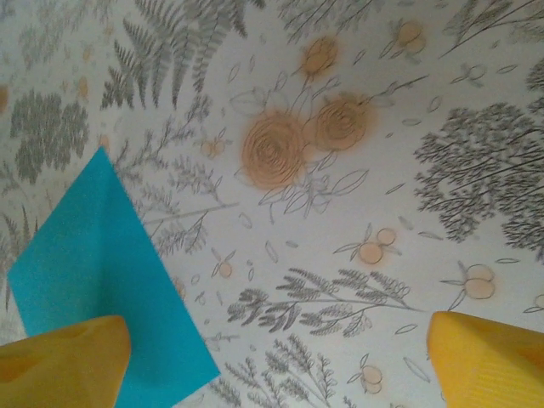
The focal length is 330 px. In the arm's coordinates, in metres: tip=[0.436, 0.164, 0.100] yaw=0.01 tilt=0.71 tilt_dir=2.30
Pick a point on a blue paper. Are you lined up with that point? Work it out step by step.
Blue paper: pixel (89, 265)
Spot straight below the gripper: (359, 283)
Offset right in the image ≈ -0.220 m
Offset up in the image ≈ 0.000 m
Image right, in the arm's axes = (cos(yaw), sin(yaw)) = (cos(0.01), sin(0.01)) = (1.000, 0.010)
Image up, in the arm's axes = (-sin(yaw), cos(yaw)) = (-0.010, 1.000)
Move = offset right × image right + offset up × image up = -0.220 × (1.000, 0.010) + 0.000 × (-0.010, 1.000) = (-0.220, -0.002) m
Goal = tip + move = (0.436, 0.164) + (-0.220, -0.002) = (0.216, 0.162) m
Length of the move = √((-0.220)² + (-0.002)²) = 0.220 m
Lined up (within 0.02 m)? 0.220 ≥ 0.02, so no
